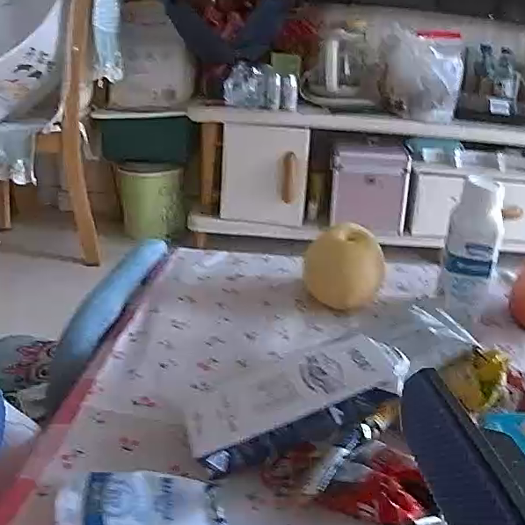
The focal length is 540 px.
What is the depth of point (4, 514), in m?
0.281
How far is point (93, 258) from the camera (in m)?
1.583
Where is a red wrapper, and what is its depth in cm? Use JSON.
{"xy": [372, 490], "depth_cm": 27.6}
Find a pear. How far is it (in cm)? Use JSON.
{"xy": [344, 266], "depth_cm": 48.1}
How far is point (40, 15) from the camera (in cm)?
131.1
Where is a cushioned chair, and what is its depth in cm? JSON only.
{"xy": [101, 309], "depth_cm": 48.2}
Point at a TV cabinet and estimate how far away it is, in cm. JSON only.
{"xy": [437, 182], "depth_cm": 141.1}
